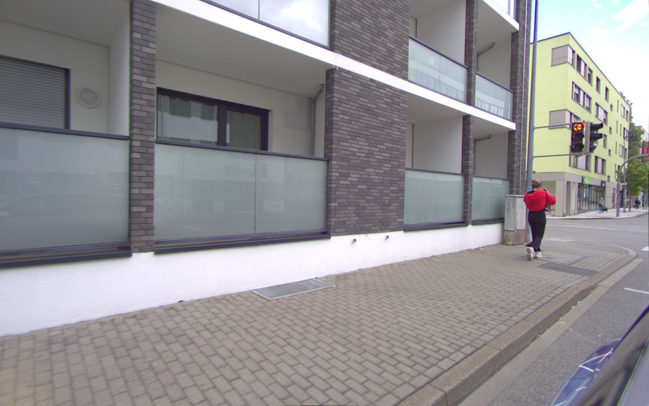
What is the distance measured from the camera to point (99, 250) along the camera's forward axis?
3928mm

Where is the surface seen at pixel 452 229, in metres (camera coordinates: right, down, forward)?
(3.14, 0.69, 7.94)

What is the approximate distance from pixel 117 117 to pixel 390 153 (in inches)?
796

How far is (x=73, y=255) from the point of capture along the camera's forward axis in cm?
332

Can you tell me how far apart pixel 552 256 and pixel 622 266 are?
1.25 metres

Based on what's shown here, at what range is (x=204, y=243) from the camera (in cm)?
414

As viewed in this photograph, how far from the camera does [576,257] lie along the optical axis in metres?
7.57

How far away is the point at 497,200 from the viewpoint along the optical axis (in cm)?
971

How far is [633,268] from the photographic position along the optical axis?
698cm

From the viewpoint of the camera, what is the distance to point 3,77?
4.36 m

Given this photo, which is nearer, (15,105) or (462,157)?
(15,105)

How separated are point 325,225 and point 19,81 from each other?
4.62 meters

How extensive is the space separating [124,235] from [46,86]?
8.64 ft

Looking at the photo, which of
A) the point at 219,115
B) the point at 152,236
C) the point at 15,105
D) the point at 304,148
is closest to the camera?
the point at 152,236

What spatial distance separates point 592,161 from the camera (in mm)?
37274

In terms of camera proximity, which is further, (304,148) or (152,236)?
(304,148)

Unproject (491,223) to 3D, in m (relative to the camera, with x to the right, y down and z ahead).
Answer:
(4.72, 0.63, 9.26)

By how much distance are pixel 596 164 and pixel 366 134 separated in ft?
143

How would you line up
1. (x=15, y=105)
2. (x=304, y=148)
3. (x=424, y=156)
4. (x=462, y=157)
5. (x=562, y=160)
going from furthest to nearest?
(x=562, y=160) → (x=424, y=156) → (x=462, y=157) → (x=304, y=148) → (x=15, y=105)

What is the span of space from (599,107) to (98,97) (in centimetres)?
4828

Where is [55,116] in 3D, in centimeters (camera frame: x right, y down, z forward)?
(-373, -112, 472)

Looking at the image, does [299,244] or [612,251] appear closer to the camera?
[299,244]

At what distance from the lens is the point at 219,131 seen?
6.18 metres
